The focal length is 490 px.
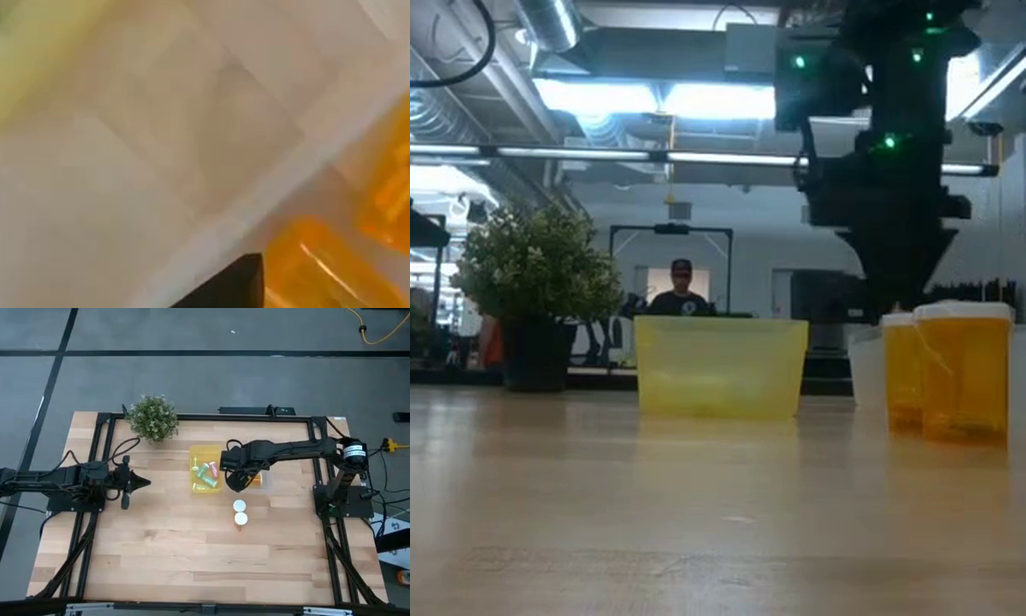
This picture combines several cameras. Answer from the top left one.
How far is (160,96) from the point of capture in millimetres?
174

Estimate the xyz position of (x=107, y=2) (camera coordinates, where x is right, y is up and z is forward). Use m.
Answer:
(-0.029, 0.048, 0.171)

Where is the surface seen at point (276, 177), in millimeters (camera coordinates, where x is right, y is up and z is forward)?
(26, -8, 176)

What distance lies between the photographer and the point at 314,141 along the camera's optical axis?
0.576 ft

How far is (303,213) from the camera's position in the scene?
17.8cm

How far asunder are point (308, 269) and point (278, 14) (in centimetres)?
8.8

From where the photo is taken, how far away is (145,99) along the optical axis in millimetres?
174

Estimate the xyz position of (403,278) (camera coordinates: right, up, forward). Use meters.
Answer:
(0.077, -0.049, 0.179)

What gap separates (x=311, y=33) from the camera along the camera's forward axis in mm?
173

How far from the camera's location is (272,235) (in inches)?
7.02

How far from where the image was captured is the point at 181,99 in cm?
17.4

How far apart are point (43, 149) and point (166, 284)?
2.41 inches

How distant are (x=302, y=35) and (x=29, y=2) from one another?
87mm

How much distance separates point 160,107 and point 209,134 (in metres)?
0.019

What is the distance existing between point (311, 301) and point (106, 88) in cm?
9.8

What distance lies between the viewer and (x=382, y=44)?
0.173 meters

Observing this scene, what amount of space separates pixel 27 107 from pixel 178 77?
4.8 cm

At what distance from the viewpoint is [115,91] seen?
0.569 ft
